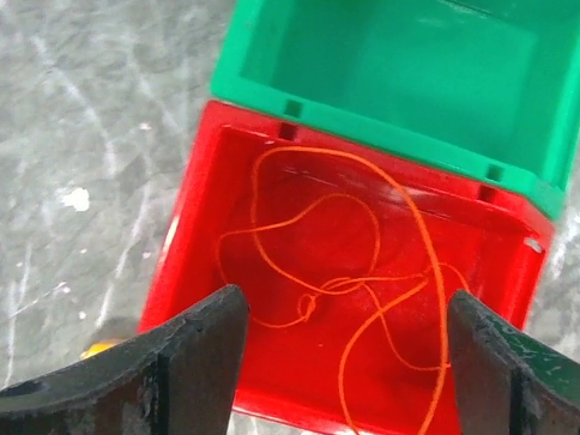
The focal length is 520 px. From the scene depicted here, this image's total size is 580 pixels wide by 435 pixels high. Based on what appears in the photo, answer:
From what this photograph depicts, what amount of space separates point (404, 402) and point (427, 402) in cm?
1.3

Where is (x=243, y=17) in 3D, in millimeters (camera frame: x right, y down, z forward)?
(-18, -81, 218)

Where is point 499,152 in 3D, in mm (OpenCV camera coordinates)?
(122, -38, 288)

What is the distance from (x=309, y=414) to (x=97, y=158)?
17.9 centimetres

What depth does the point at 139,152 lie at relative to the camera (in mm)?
298

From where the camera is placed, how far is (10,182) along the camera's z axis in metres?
0.299

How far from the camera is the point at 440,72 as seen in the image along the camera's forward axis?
292mm

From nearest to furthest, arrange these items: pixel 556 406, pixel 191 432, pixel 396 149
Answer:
pixel 556 406 → pixel 191 432 → pixel 396 149

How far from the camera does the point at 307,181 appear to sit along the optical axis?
28.8cm

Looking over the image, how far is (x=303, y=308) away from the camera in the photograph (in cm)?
28.7

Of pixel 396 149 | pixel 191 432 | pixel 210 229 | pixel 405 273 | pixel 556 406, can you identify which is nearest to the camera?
pixel 556 406

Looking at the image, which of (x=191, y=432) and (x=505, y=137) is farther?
(x=505, y=137)

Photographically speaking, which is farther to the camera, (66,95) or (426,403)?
(66,95)

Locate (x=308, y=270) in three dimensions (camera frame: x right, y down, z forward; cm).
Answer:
(1.1, 3.0, 29.0)

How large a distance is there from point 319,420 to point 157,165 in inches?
6.42

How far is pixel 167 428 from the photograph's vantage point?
3.65 inches

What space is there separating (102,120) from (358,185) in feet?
0.475

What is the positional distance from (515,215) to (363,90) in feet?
0.395

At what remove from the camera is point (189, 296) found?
0.774 ft

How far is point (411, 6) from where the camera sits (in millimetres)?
292

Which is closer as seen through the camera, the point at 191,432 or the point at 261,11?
the point at 191,432

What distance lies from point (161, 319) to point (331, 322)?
0.105 meters

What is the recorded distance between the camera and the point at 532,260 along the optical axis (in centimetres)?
24.6
